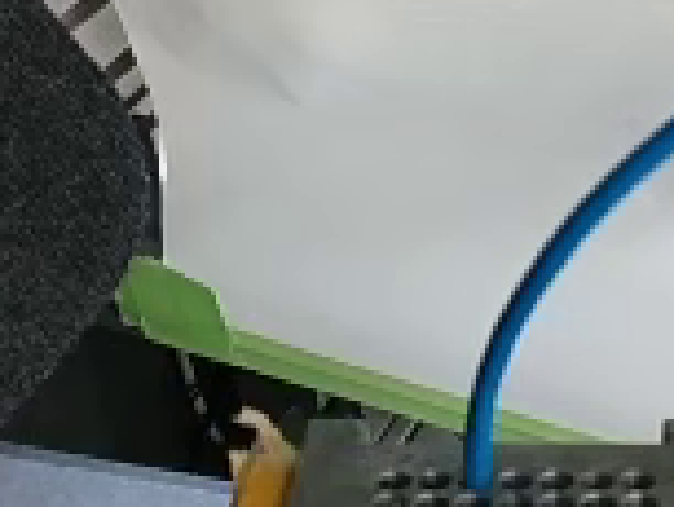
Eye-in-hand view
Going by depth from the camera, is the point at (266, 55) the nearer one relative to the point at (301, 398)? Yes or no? Yes
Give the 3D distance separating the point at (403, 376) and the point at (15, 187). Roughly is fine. Around 6 in.
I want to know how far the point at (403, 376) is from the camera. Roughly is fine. Somewhere near 21 in.
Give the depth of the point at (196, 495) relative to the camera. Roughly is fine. Close to 21 in.
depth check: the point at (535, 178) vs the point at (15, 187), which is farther The point at (15, 187) is more distant.
